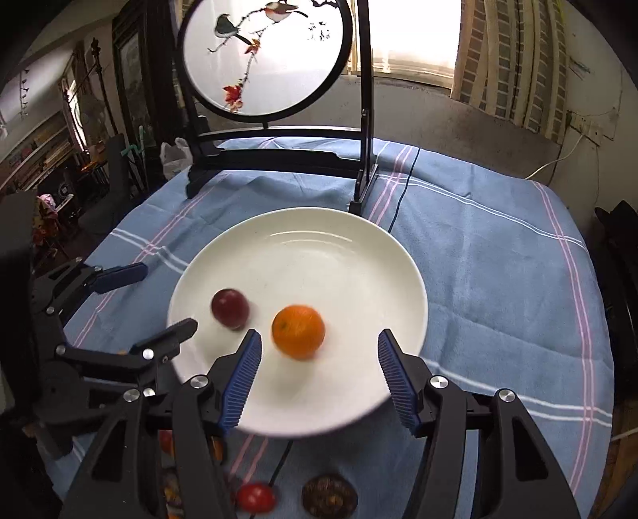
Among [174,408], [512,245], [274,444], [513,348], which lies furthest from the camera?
[512,245]

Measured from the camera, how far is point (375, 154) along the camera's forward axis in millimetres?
448

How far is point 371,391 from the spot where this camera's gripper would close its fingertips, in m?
0.077

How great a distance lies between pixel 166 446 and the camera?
0.138 m

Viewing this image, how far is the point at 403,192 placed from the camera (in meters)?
0.380

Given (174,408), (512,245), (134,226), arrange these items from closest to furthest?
(174,408) → (512,245) → (134,226)

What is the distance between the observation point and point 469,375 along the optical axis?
0.611ft

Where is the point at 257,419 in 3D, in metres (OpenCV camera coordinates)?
(-0.049, 0.113, 0.160)

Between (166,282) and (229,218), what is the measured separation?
0.143 metres

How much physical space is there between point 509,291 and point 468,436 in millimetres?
183

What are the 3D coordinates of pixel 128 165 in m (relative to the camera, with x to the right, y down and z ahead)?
(-1.494, -0.824, 1.333)

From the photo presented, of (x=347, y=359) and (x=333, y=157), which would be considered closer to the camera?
(x=347, y=359)

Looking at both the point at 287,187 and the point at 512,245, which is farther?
the point at 287,187

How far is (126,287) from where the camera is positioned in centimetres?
27.8

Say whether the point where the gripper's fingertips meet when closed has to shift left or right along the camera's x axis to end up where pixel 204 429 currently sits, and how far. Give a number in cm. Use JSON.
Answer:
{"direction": "left", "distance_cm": 3.4}

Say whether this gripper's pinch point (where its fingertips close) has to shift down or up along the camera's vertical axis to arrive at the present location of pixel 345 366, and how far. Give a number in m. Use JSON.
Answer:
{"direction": "down", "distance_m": 0.045}

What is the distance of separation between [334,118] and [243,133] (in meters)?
0.744

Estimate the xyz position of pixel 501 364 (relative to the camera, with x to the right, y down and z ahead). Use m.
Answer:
(0.182, 0.093, 0.185)

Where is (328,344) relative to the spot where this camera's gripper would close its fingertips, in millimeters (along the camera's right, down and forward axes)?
(6, 30, 88)

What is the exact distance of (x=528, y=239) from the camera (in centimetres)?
28.8

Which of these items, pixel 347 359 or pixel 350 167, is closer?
pixel 347 359

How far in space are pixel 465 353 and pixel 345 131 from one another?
12.73 inches

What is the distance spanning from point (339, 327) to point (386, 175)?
320 mm

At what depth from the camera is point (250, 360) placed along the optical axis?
100mm

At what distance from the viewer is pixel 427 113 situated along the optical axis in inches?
29.54

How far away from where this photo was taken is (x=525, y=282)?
0.240m

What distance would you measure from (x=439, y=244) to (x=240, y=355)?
11.33 inches
